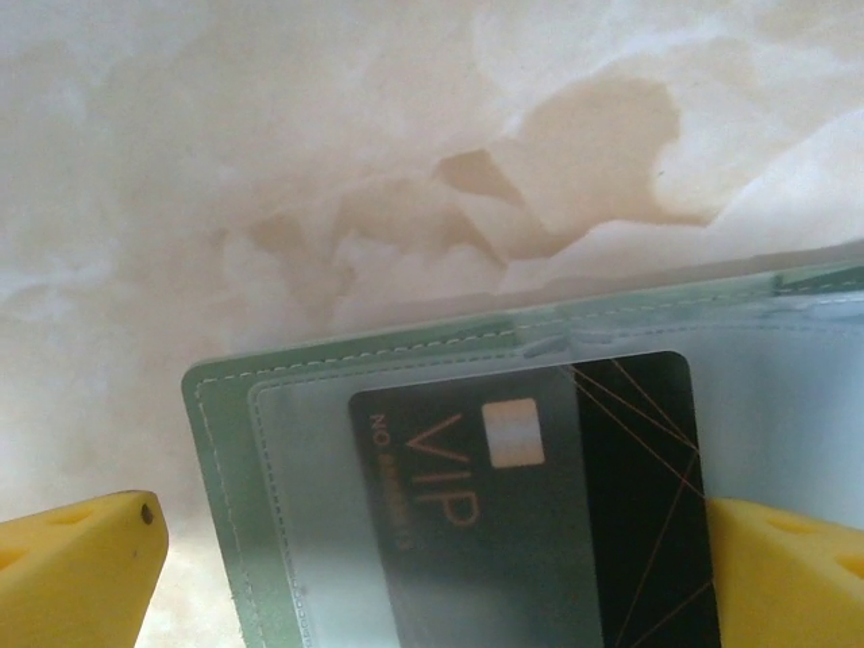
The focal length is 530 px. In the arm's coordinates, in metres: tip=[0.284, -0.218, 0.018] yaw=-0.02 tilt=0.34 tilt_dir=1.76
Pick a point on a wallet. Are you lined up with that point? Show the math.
Wallet: at (493, 478)
Where the gripper would land: (427, 522)
Error right in the image ≈ 0.011 m
Error up in the image ≈ 0.010 m
Image right, in the arm's axes = (cos(yaw), sin(yaw)) = (cos(-0.02), sin(-0.02)) = (1.000, -0.020)
Image up, in the arm's axes = (-sin(yaw), cos(yaw)) = (0.020, 1.000)
Move = error right × image right + error up × image up = 0.011 × (1.000, -0.020) + 0.010 × (0.020, 1.000) = (0.011, 0.010) m
Goal = tip + move = (0.284, -0.218) + (0.011, 0.010) = (0.295, -0.208) m
Length of the move = √(0.011² + 0.010²) = 0.015 m
Lined up (within 0.02 m)? 0.015 < 0.02, so yes
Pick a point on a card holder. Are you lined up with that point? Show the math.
Card holder: at (770, 344)
Where the gripper would land: (427, 522)
Error right in the image ≈ 0.055 m
Error up in the image ≈ 0.032 m
Image right, in the arm's axes = (cos(yaw), sin(yaw)) = (cos(-0.02), sin(-0.02)) = (1.000, -0.020)
Image up, in the arm's axes = (-sin(yaw), cos(yaw)) = (0.020, 1.000)
Move = error right × image right + error up × image up = 0.055 × (1.000, -0.020) + 0.032 × (0.020, 1.000) = (0.056, 0.031) m
Goal = tip + move = (0.284, -0.218) + (0.056, 0.031) = (0.340, -0.187) m
Length of the move = √(0.056² + 0.031²) = 0.064 m
Lined up (within 0.02 m)? 0.064 ≥ 0.02, so no
